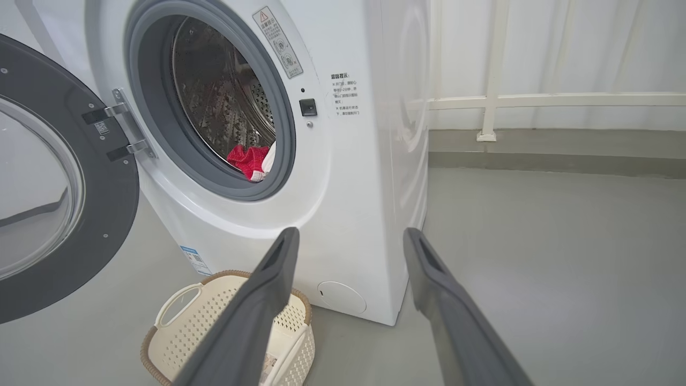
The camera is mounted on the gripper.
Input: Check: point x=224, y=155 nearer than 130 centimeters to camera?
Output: yes
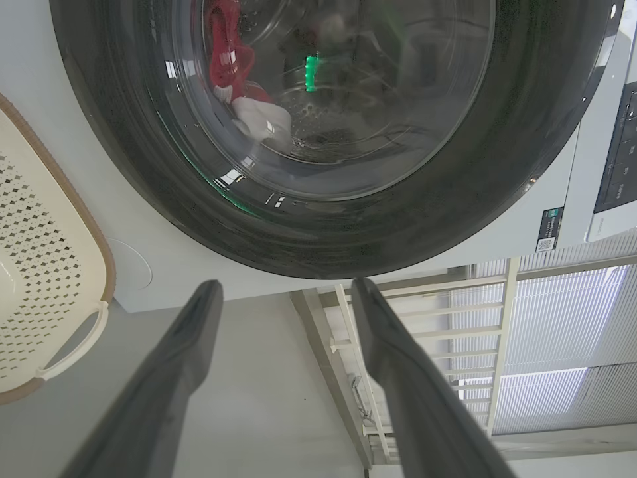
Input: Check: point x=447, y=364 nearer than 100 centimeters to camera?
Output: no
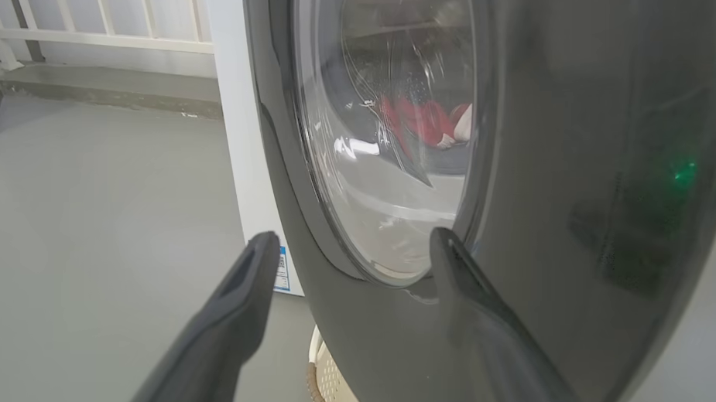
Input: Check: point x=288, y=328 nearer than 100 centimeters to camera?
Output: yes
